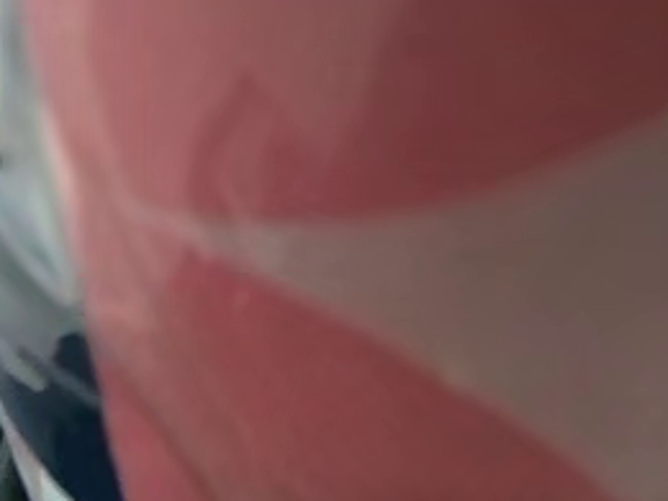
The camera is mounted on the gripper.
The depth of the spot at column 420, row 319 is 5.0 cm.
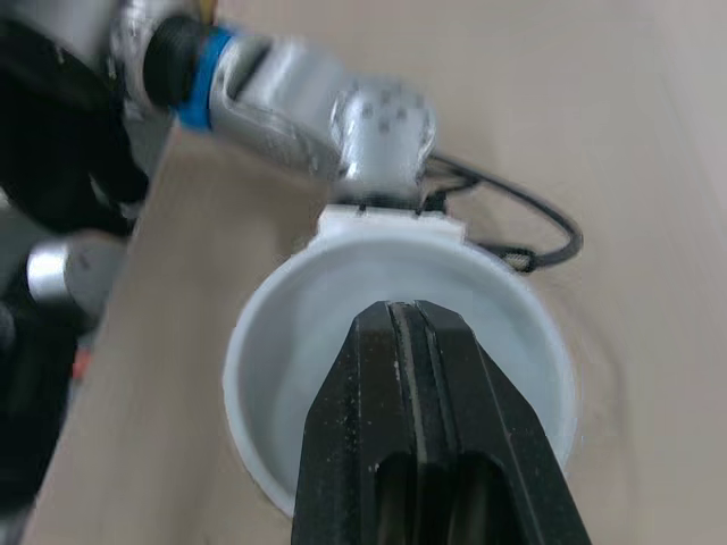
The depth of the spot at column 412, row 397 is 6.4 cm.
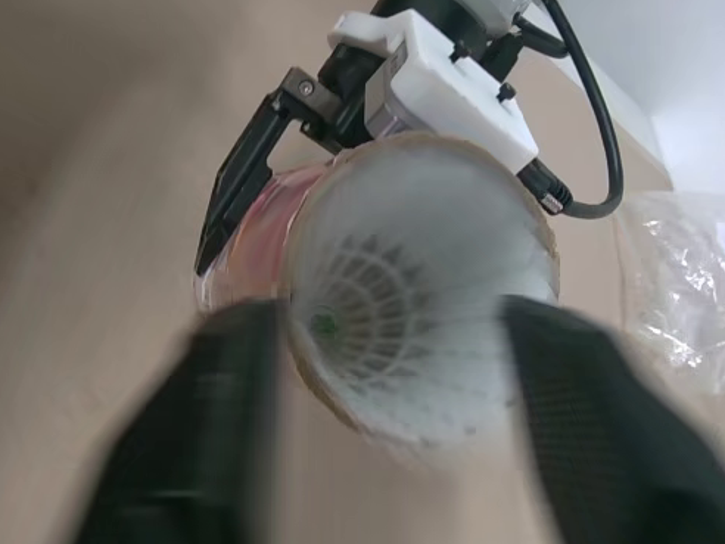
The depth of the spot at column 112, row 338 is 20.9 cm.
